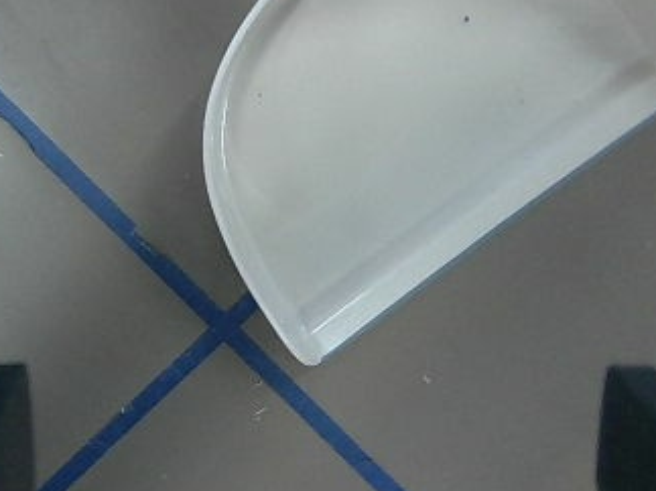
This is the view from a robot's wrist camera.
How far back from the lens is pixel (165,92)? A rough figure will do. Don't use digits.
forty-two centimetres

Distance of pixel (323,469) relative to pixel (244,335)? A rough figure will do. Don't use digits.
eight centimetres

What is the distance between pixel (307,90) and pixel (309,193), measured point to point? A rough figure will do. Don't use digits.
five centimetres

